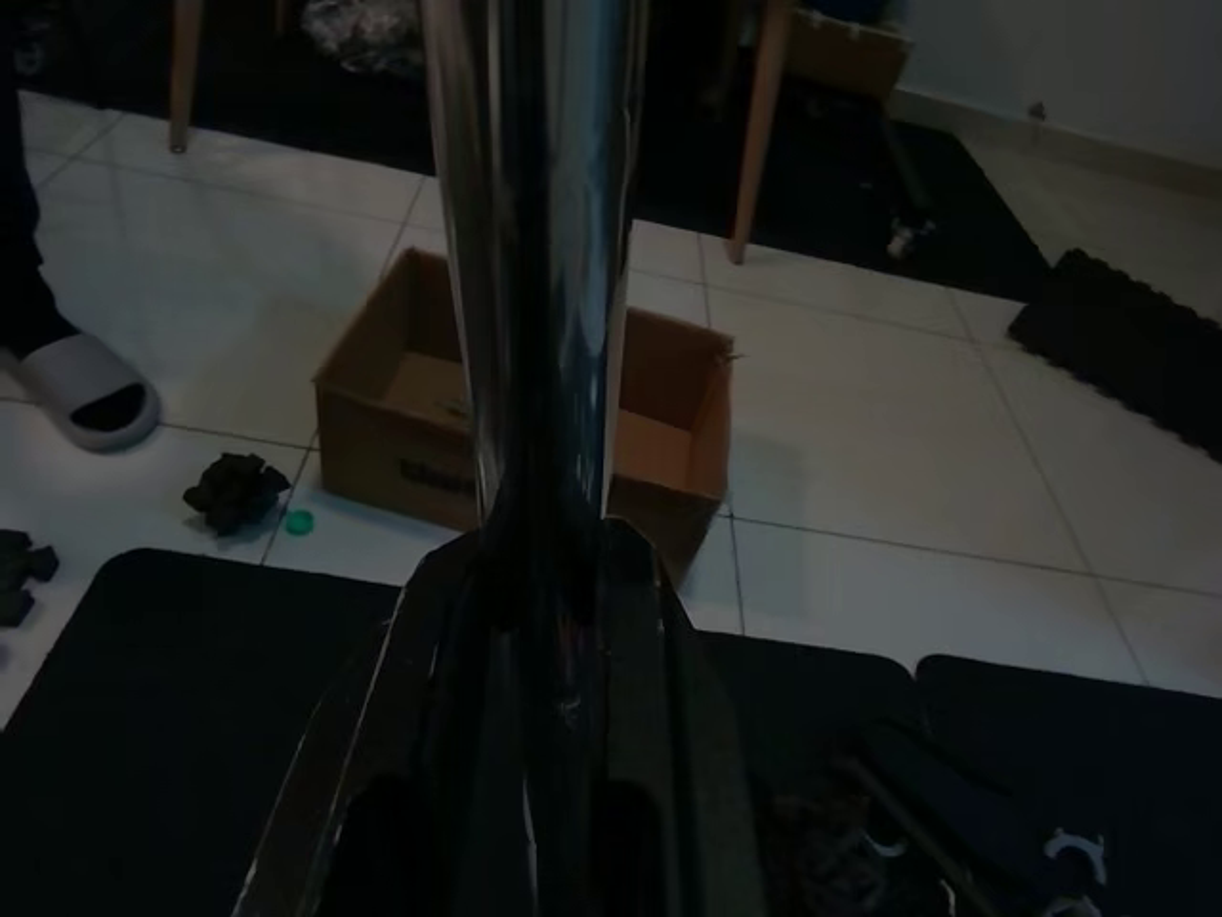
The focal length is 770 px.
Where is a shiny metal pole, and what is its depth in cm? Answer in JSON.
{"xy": [527, 182], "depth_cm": 6.9}
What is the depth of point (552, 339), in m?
0.08
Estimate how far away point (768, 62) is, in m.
1.21
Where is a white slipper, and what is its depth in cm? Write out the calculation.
Position in the image: (69, 373)
Opposite edges: (44, 346), (139, 441)
Size in pixels = sqrt((139 - 44)^2 + (441 - 346)^2) = 134 px
Physical size ≈ 14.0 cm
Depth = focal length * physical size / size in pixels = 770 * 14.0 / 134 = 80.4 cm
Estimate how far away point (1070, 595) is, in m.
1.00
